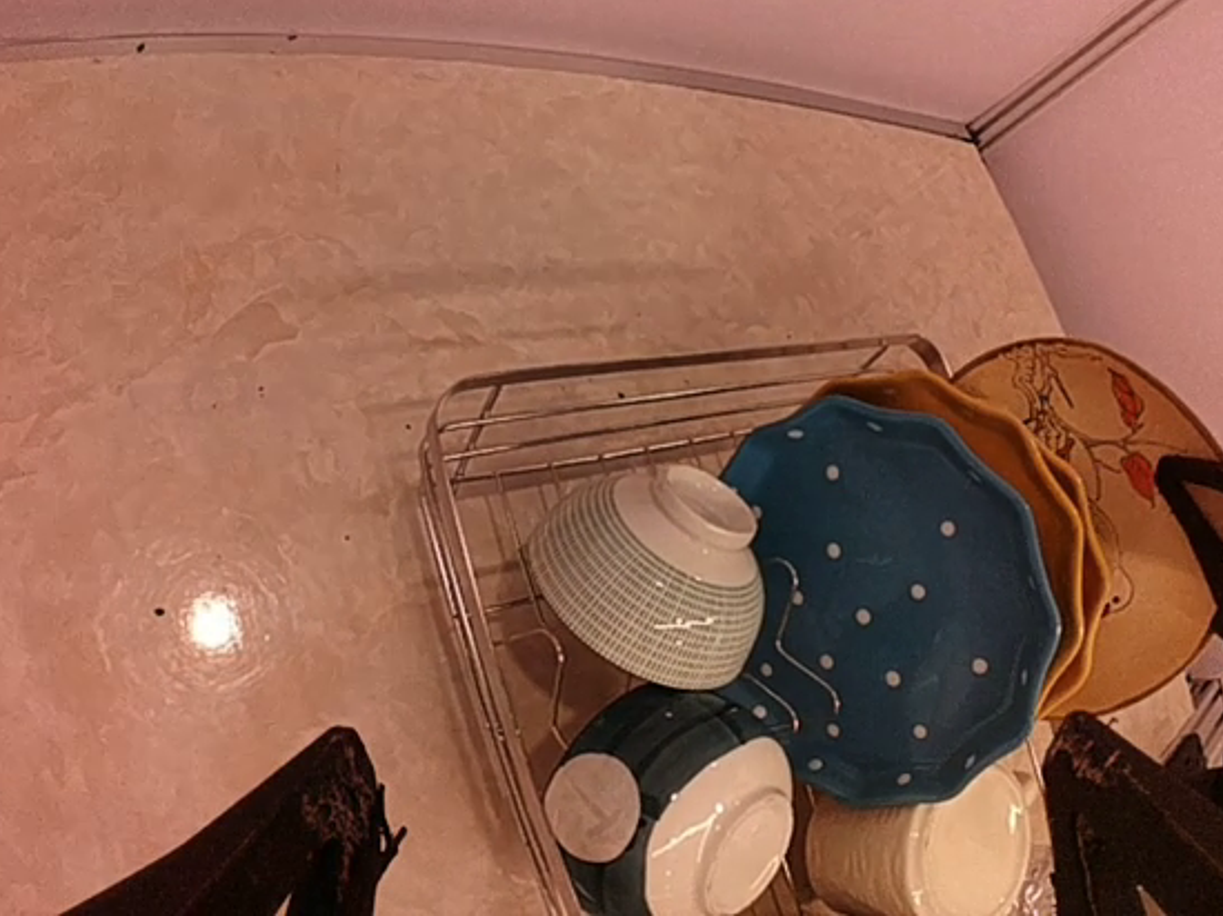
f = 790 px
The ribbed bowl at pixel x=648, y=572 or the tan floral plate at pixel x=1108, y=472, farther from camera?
the tan floral plate
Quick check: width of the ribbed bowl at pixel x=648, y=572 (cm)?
9.0 centimeters
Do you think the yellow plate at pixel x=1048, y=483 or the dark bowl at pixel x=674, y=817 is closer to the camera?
the dark bowl
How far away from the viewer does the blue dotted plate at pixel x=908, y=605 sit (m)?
0.335 meters
